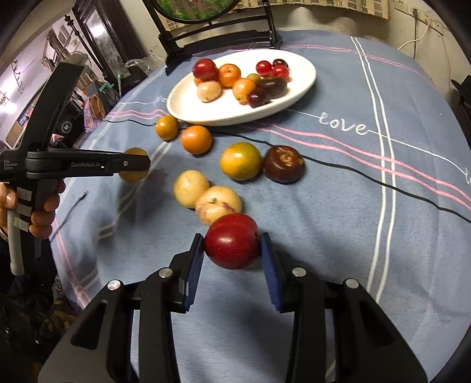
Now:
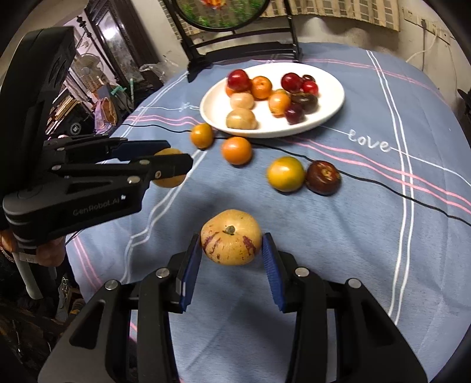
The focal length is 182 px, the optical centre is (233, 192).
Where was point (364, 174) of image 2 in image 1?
[334, 159]
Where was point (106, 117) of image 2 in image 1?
[94, 114]
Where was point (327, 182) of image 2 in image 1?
[285, 169]
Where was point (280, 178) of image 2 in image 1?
[231, 165]
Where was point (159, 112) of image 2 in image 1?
[136, 106]
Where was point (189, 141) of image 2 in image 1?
[155, 133]
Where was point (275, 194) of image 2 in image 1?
[230, 184]
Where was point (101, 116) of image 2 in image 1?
[90, 113]
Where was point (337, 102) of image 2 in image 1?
[306, 84]
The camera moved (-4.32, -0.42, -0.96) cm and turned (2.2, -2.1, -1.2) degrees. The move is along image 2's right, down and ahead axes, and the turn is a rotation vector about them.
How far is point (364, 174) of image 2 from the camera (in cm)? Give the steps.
Match in image 1: (334, 159)
Lens distortion: too large to triangulate
Depth by eye ≈ 17.3 cm
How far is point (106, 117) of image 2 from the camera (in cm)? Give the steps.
Match in image 1: (94, 114)
Lens distortion: too large to triangulate
Depth by eye ≈ 153.0 cm
